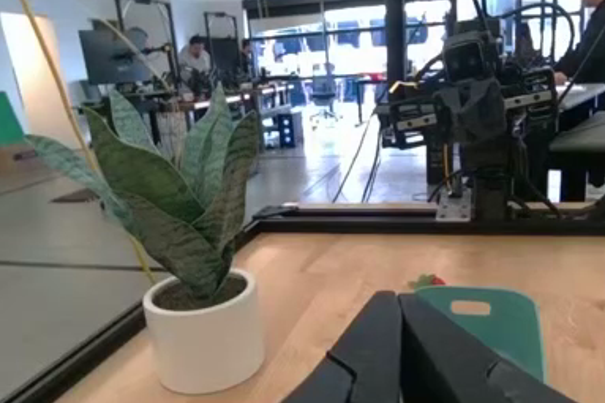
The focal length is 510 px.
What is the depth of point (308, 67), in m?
4.736
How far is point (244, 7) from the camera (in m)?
5.052
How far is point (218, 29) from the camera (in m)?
4.733
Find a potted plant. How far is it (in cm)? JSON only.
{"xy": [172, 195], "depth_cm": 36.4}
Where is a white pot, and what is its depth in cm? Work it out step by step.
Position in the image: (209, 338)
Edge pixels: (152, 341), (261, 325)
Span in the image = √((261 − 152)² + (341 − 325)²) = 110 px
Real span ≈ 8.9 cm
Depth = focal length × real span ÷ span in the image = 510 × 8.9 ÷ 110 = 41.3 cm
